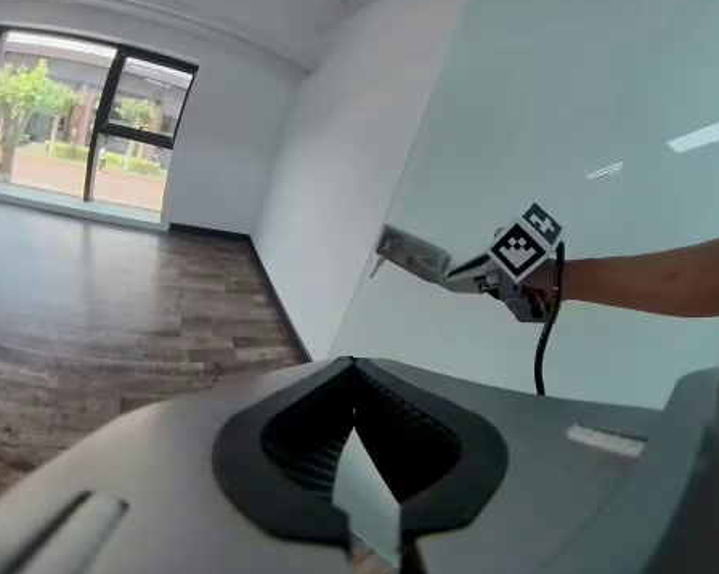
Operator: Camera-to-surface at x=432, y=348 range, in m? Leave out the unit.
Robot: 0.87
Operator: Estimate the camera's range to the surface at x=310, y=72. Report lengths in m. Leave out the unit.
Robot: 1.85
Operator: I need to know: is the surface at x=498, y=74 over 0.4 metres from the camera?
Robot: Yes.
Operator: The surface at x=326, y=291 nearer to the lens than the surface at x=196, y=161?
Robot: Yes.
Operator: How far is the surface at x=183, y=140 from where the picture was taken, in m? Leave out the unit.
Robot: 1.78
Operator: Estimate how far from the lens the surface at x=300, y=82 is. Report lengths in m. Leave out the unit.
Robot: 2.00
